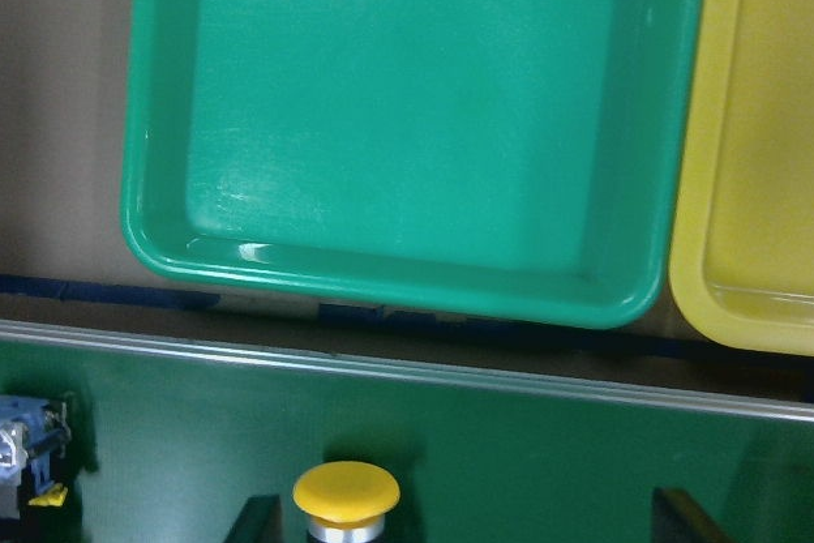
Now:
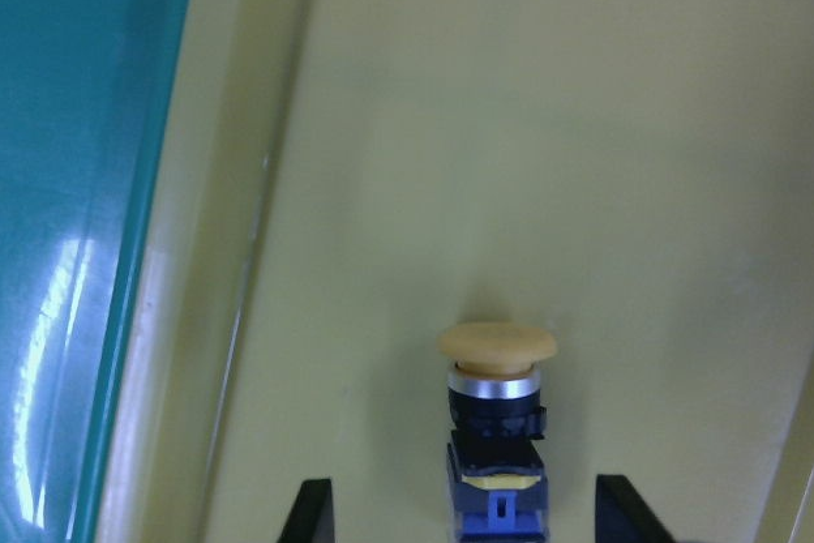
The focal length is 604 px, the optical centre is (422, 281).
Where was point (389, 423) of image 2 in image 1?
out of view
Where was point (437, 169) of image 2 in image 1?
out of view
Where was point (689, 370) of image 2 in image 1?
out of view
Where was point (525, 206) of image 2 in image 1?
out of view
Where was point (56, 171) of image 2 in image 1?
out of view
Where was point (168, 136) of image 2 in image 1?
out of view
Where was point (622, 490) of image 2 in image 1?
on the gripper
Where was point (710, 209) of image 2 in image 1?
out of view
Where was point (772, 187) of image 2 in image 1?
out of view
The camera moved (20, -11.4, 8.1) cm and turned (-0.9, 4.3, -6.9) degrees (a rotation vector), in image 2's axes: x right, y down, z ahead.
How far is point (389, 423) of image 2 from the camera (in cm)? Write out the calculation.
Same point in image 1: out of view, so can't triangulate
Estimated depth ≈ 21.4 cm
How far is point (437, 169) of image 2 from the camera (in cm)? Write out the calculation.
Same point in image 1: out of view, so can't triangulate
Estimated depth ≈ 20.3 cm
